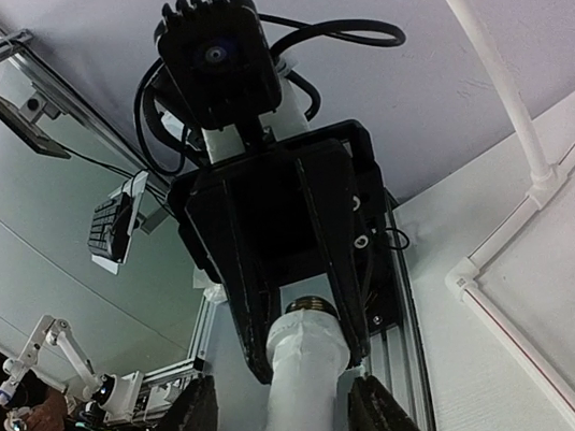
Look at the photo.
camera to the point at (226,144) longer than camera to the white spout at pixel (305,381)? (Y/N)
Y

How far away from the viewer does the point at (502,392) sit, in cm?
It's about 35.3 cm away.

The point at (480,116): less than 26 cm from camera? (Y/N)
N

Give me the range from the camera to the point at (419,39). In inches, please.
Close to 20.6 in.

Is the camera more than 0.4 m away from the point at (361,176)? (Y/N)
N

